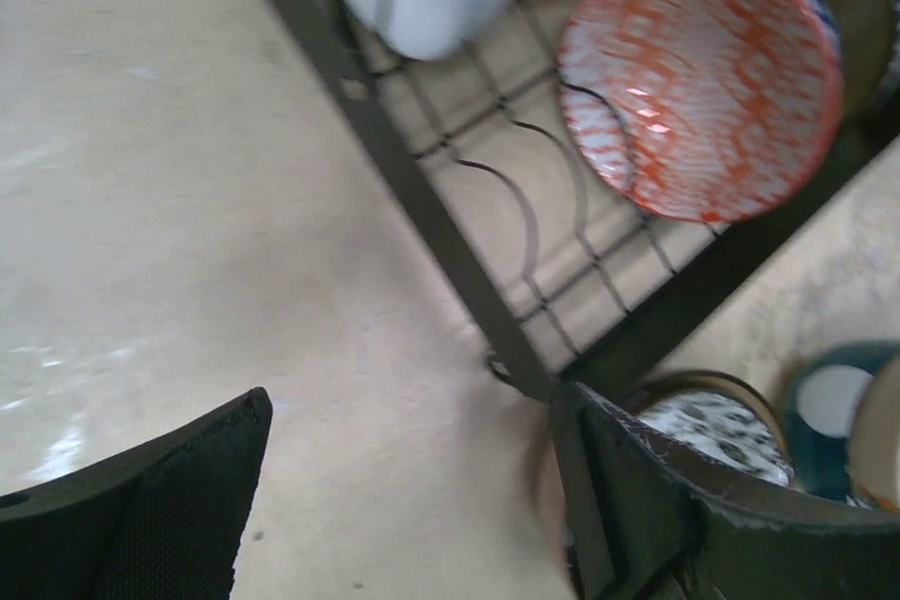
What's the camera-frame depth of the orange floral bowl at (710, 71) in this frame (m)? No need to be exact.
Around 0.25 metres
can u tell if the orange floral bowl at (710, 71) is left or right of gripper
Right
